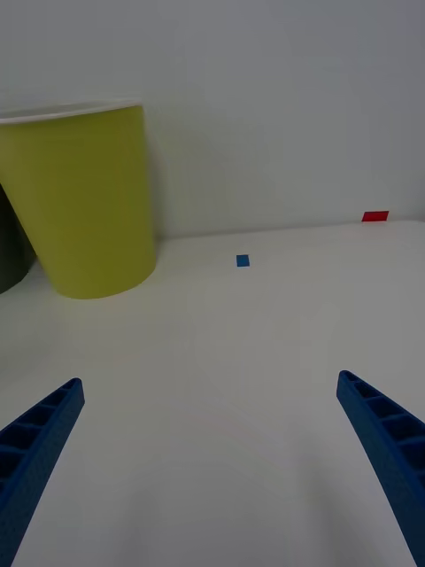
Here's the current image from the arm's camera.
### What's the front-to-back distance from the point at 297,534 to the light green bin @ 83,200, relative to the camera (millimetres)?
196 mm

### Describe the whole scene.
Two blue gripper fingers reach in from the lower corners over a plain white surface. A yellow-green cup-shaped container with a pale rim stands at the upper left, beside part of a dark object at the edge. A small blue square and a small red piece lie farther back, near a pale wall.

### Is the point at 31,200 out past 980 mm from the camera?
no

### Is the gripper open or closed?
Open, with fingers apart

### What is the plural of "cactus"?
Cacti or cactuses

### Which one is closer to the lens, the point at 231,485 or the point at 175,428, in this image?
the point at 231,485

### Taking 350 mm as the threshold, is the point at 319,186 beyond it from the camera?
yes

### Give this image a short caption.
Gripper over a nearly bare white surface

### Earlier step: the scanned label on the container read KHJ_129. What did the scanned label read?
The scanned label read KHJ_129.

